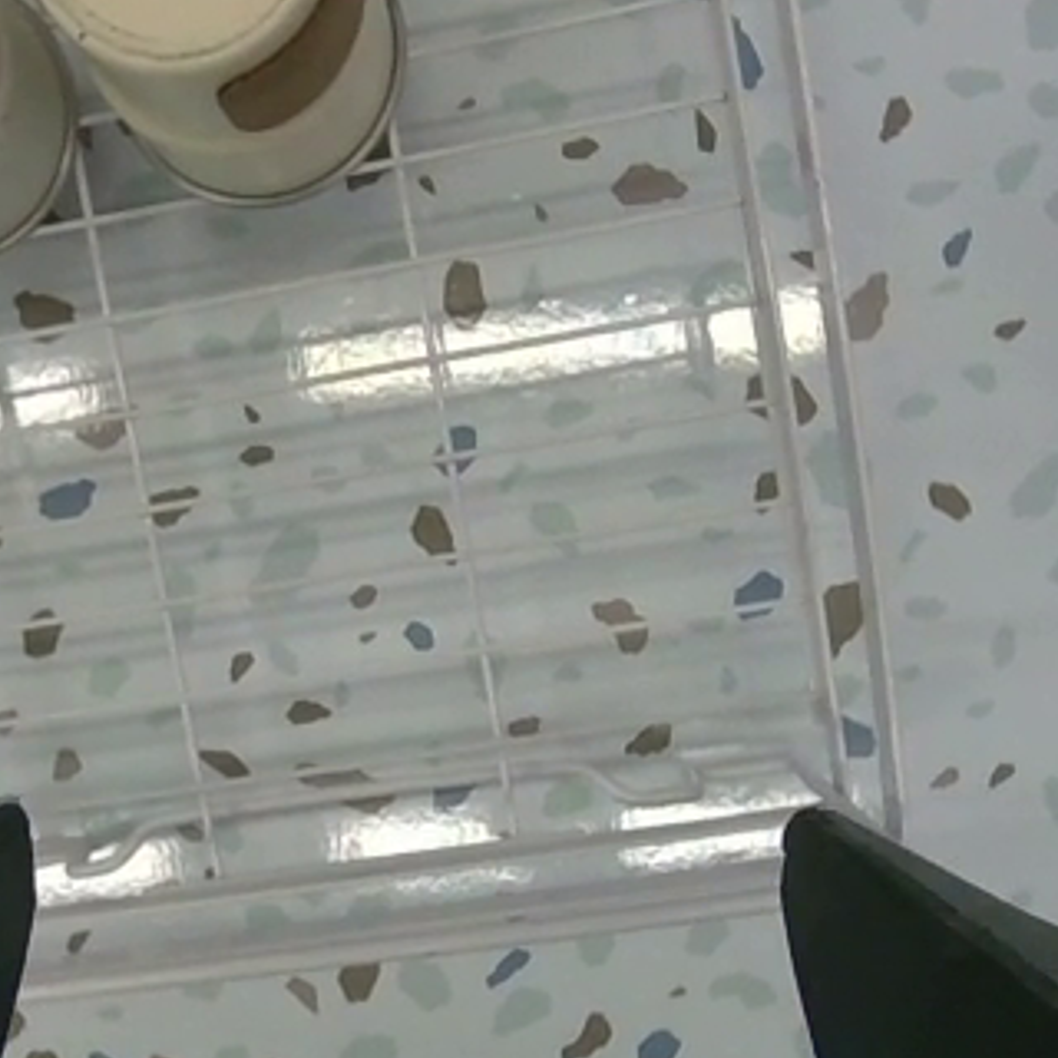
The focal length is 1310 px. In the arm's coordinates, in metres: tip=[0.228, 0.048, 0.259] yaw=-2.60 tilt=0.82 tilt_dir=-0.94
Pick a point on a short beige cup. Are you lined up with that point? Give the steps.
Short beige cup: at (226, 1)
Going straight down, the gripper lands at: (489, 692)
Offset right in the image: about -0.046 m
Offset up in the image: about 0.146 m
Image right, in the arm's axes = (cos(yaw), sin(yaw)) = (cos(-2.60), sin(-2.60)) = (-0.857, -0.516)
Image up, in the arm's axes = (-sin(yaw), cos(yaw)) = (0.516, -0.857)
Move = offset right * image right + offset up * image up = -0.046 * (-0.857, -0.516) + 0.146 * (0.516, -0.857) = (0.115, -0.101) m
Target = tip + move = (0.228, 0.048) + (0.115, -0.101) = (0.343, -0.053) m
Length of the move = sqrt(0.115^2 + (-0.101)^2) = 0.153 m
Lined up (within 0.02 m)? 0.153 >= 0.02, so no
